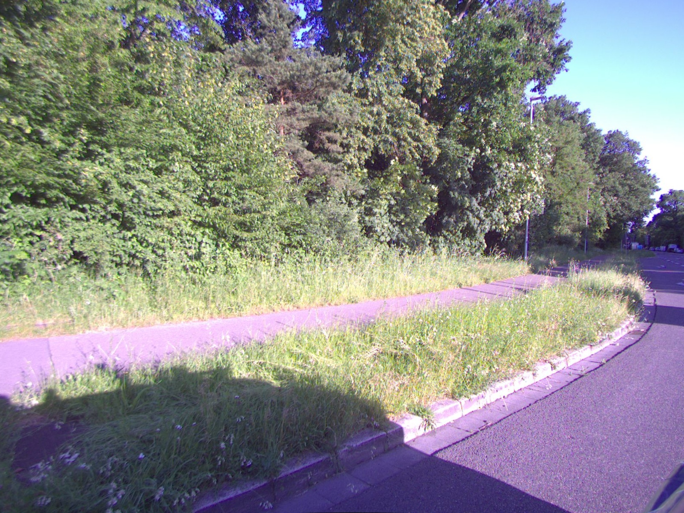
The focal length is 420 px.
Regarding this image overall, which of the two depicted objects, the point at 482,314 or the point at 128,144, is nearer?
the point at 482,314

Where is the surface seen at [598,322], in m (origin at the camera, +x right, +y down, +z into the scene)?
(4.34, 1.07, 7.08)

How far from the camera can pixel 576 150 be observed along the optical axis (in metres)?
44.0

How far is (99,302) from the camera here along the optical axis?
277 inches

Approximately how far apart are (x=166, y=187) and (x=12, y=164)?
225 centimetres

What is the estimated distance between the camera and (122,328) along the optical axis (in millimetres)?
6260

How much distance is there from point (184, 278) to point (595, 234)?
63.1 meters

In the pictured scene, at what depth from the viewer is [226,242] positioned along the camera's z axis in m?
9.19

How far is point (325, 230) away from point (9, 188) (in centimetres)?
683

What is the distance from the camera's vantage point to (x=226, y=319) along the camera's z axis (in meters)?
7.13

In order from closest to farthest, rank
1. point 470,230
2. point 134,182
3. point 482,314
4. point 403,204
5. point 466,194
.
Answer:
1. point 482,314
2. point 134,182
3. point 403,204
4. point 466,194
5. point 470,230

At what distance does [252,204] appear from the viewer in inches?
364

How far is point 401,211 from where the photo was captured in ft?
48.8

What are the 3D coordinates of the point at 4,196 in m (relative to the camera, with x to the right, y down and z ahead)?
(-5.25, -0.90, 6.75)

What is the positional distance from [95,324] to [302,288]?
3990 mm

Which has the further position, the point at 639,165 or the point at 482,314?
the point at 639,165

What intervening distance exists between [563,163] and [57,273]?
50360 millimetres

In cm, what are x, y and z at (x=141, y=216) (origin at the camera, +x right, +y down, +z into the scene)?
(-364, -70, 781)

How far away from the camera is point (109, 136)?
7.79 meters

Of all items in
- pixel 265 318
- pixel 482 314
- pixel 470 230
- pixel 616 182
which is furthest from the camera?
pixel 616 182

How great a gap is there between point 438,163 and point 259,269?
9.82 m

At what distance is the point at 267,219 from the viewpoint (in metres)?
9.44
